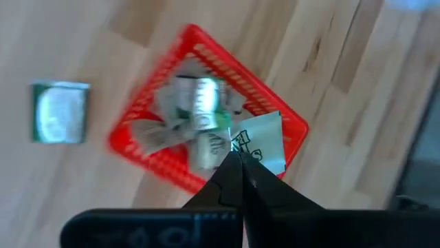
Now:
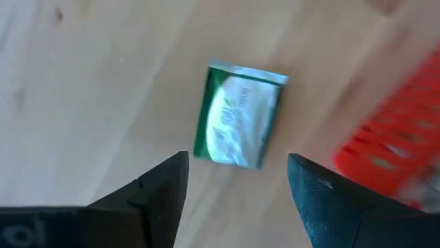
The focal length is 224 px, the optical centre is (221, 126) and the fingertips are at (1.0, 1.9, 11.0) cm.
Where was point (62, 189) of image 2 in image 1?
out of view
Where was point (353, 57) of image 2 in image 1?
[130, 71]
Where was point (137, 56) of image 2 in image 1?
out of view
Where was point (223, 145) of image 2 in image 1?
[53, 130]
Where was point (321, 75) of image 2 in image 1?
[112, 82]
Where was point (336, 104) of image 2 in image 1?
[126, 98]
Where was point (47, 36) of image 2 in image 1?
out of view
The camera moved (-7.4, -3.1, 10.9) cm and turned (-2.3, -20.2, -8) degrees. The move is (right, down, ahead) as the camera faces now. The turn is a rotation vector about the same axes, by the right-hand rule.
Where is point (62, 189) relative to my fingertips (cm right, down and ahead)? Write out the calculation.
Same point in image 1: out of view, so can't triangulate
Depth ≈ 12.9 cm
Right of the camera ≈ -9.3 cm
Down from the camera ≈ 3.7 cm
Offset = (right, down, depth) - fingertips = (-9.3, 3.7, 12.9) - (1.0, 1.9, 11.0) = (-10.3, 1.8, 1.9) cm
Between the fingers? no
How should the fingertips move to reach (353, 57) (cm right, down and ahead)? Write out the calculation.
Same point in image 1: (130, 71)
Lens distortion: small
Without the rotation = (130, 71) rotated by (2.3, 20.2, 8) degrees = (221, 59)
Parallax in x = 221 - 353 = -132 px
Pixels from centre = 221 - 221 = 0 px
Depth = (focal length · move right - pixels from centre · move ahead) / parallax = (224 · (-7.4) - 0 · 10.9) / (-132) = (-1657.6 - 0) / (-132) = -1657.6 / (-132) = 12.6 cm
Right of the camera = (x - centre x) · depth / focal length = (353 - 221) · 12.6 / 224 = 7.4 cm
Down from the camera = (y - centre y) · depth / focal length = (57 - 126) · 12.6 / 224 = -3.9 cm
Offset = (right, down, depth) - fingertips = (7.4, -3.9, 12.6) - (1.0, 1.9, 11.0) = (6.4, -5.8, 1.6) cm
Between the fingers? no
